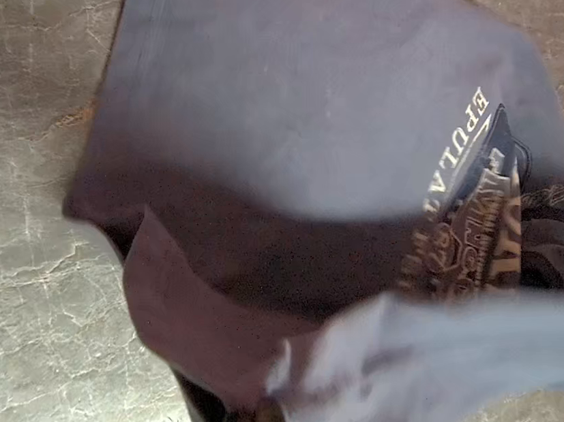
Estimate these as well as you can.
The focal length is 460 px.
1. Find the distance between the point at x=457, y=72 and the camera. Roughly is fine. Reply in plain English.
Somewhere near 39 centimetres.
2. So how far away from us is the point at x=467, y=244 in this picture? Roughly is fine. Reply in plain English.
About 39 centimetres.
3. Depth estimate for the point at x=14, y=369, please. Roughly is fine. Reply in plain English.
I'd estimate 24 centimetres.
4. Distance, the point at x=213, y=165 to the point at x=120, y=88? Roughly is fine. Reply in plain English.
That's roughly 7 centimetres.
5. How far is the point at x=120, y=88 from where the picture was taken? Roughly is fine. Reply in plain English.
27 centimetres or so.
